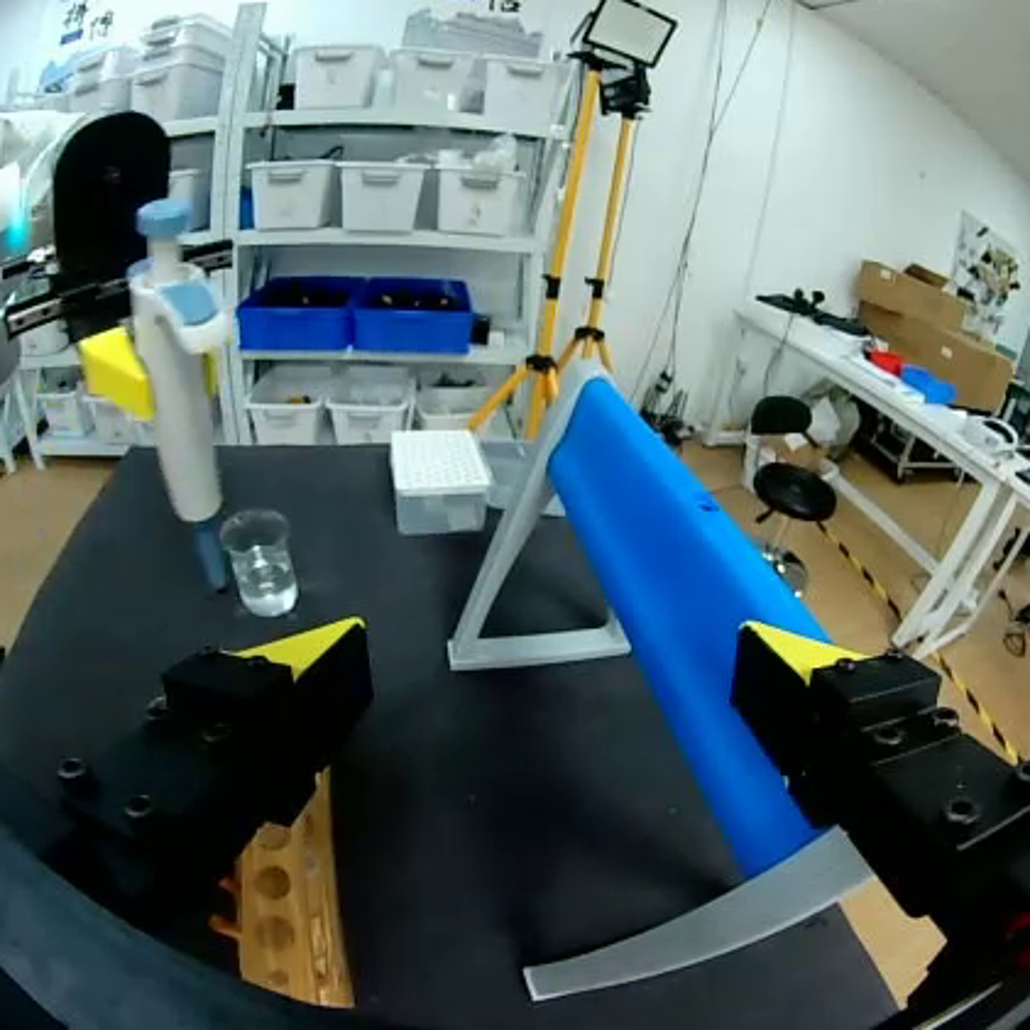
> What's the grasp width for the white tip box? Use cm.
10.6
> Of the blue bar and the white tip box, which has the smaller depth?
blue bar
